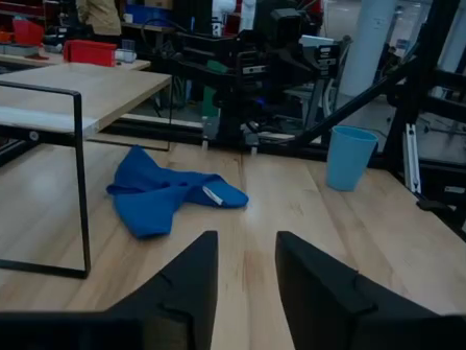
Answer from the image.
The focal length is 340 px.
- the blue cloth camera distance: 494 mm
- distance camera to the blue cup: 571 mm
- the blue cup len: 119 mm
- the blue cup breadth: 69 mm
